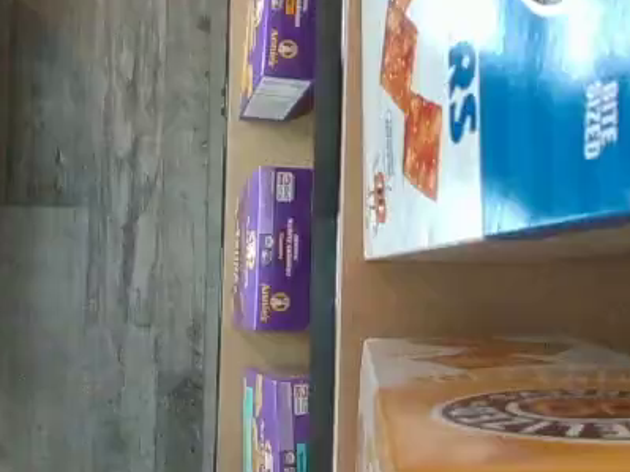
pixel (286,240) distance from viewpoint (mm): 804
3D dist pixel (382,267) to pixel (322,264) (mm): 46
lens-to-pixel (147,224) distance (mm): 1058
pixel (322,264) z distance from camera (mm): 392
closer to viewer pixel (188,59) vs pixel (275,217): pixel (275,217)
